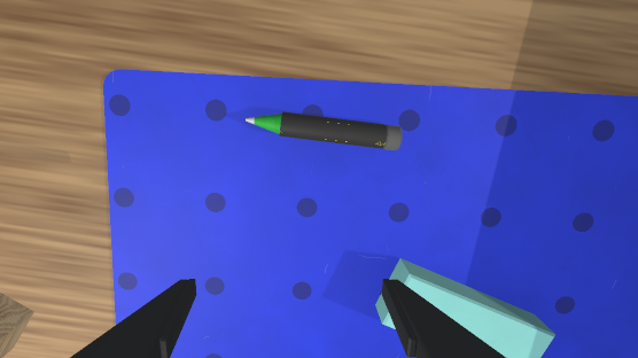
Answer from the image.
Question: Depth of the marker from the viewer in centimetres? Roughly is fine.
Answer: 18

Question: Depth of the block at 476,314 from the viewer in centimetres? Roughly is fine.
Answer: 19

Question: Depth of pixel 47,13 from the viewer in centimetres? Roughly is fine.
Answer: 18

Question: Depth of pixel 38,278 from the viewer in centimetres? Roughly is fine.
Answer: 21

Question: Depth of pixel 292,168 from the viewer in centimetres? Roughly is fine.
Answer: 19

Question: Give the two-axis move, ignoring depth, that centers the gripper on the marker. In centimetres, please. Roughly is fine.
Answer: right 2; up 4

Question: sideways offset the block at 476,314 vs gripper
In centimetres, please. Roughly is fine.
Answer: right 11

Question: Relative to my fingertips, how far to the side is pixel 38,278 in centimetres? Roughly is fine.
Answer: left 16

